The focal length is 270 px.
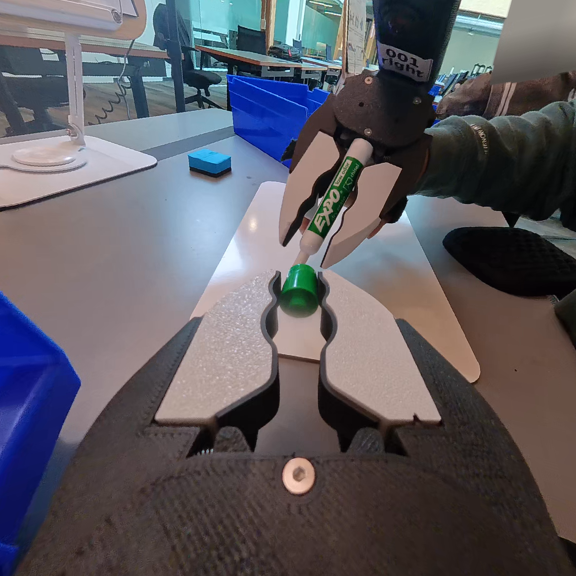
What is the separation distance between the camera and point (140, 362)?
179 mm

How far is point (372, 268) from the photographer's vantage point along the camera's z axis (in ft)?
0.960

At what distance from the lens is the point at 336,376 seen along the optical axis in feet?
0.240

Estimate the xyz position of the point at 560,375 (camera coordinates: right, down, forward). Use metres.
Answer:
(0.228, 0.073, 0.213)

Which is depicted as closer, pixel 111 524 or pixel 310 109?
pixel 111 524

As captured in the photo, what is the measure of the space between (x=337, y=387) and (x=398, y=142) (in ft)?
0.643

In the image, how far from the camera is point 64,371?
12.5 centimetres

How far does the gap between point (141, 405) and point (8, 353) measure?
0.091 metres

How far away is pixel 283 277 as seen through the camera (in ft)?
0.856

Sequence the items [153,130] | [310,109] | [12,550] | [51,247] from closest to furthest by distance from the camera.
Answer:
[12,550]
[51,247]
[153,130]
[310,109]

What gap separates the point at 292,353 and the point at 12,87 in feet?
7.238

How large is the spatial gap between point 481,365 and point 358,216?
0.157 metres

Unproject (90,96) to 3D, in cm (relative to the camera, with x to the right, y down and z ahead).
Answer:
(-207.1, -201.9, 299.2)

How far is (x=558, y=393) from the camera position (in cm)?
19.9

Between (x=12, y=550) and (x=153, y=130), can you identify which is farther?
(x=153, y=130)

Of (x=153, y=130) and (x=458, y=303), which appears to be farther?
(x=153, y=130)

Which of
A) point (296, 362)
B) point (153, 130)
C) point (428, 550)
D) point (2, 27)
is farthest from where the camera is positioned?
point (2, 27)

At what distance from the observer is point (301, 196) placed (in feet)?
0.686

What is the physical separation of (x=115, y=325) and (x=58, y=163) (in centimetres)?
29.2

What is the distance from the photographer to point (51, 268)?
0.762ft

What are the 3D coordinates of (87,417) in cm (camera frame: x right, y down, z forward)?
(-10.8, 7.0, 15.1)

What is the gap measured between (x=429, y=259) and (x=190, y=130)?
0.554 meters

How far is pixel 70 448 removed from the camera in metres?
0.140
